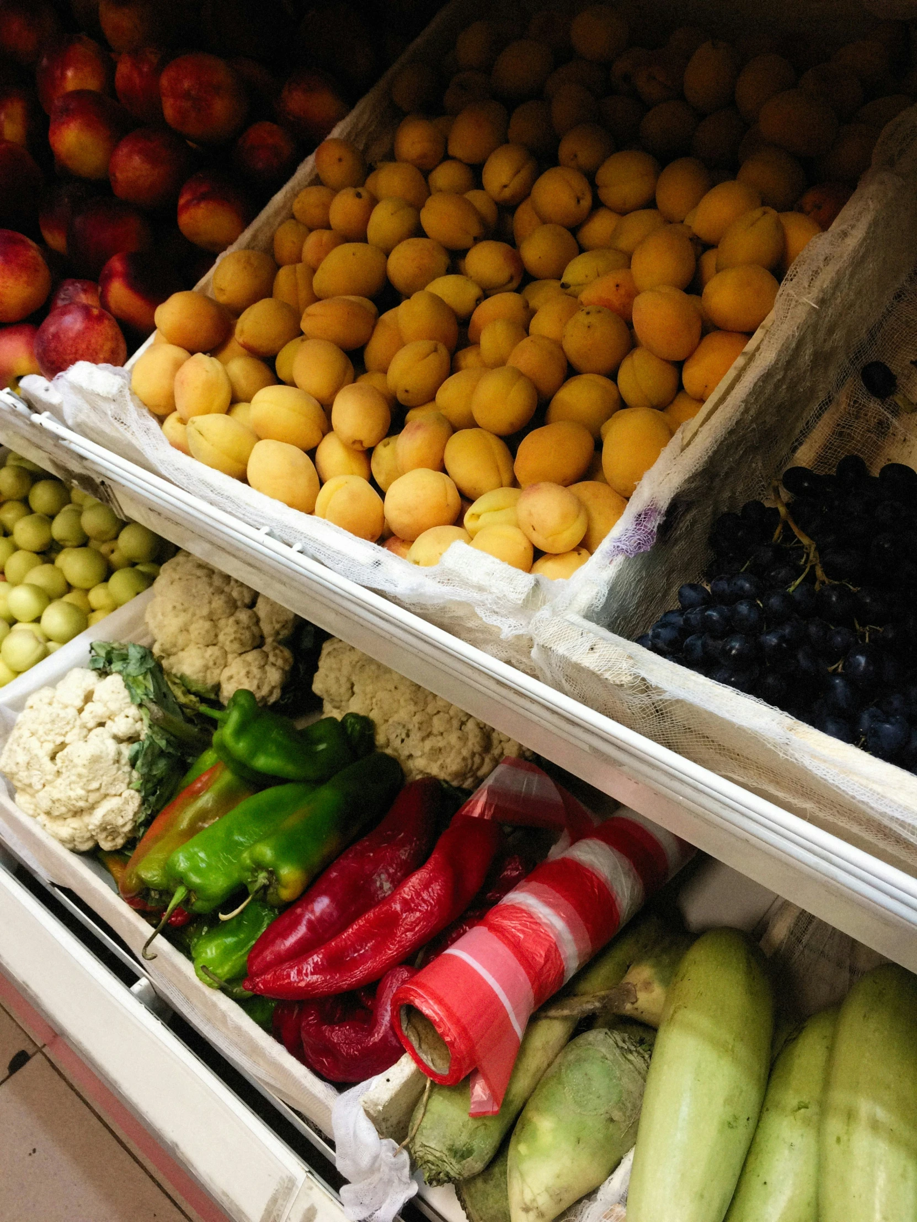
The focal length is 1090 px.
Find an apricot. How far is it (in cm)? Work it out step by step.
Pixel: (632, 446)
Edges: (614, 490), (649, 408)
Span in the image = √((649 - 614)² + (490 - 408)²) = 89 px
True span ≈ 5.0 cm
Depth = focal length · true span / span in the image = 1090 · 5.0 / 89 = 61.2 cm
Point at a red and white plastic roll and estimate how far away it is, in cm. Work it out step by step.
Pixel: (534, 931)
Edges: (434, 1081), (620, 812)
Span in the image = √((620 - 434)² + (1081 - 812)²) = 327 px
True span ≈ 18.7 cm
Depth = focal length · true span / span in the image = 1090 · 18.7 / 327 = 62.3 cm
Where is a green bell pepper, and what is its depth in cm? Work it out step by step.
Pixel: (285, 742)
Edges: (213, 736), (371, 749)
Span in the image = √((371 - 213)² + (749 - 736)²) = 159 px
True span ≈ 11.4 cm
Depth = focal length · true span / span in the image = 1090 · 11.4 / 159 = 78.2 cm
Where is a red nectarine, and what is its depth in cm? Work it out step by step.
Pixel: (78, 338)
Edges: (36, 345), (121, 334)
Span in the image = √((121 - 36)² + (345 - 334)²) = 86 px
True span ≈ 6.5 cm
Depth = focal length · true span / span in the image = 1090 · 6.5 / 86 = 82.4 cm
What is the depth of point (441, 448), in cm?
65.9
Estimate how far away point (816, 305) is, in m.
0.58
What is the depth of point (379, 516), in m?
0.67
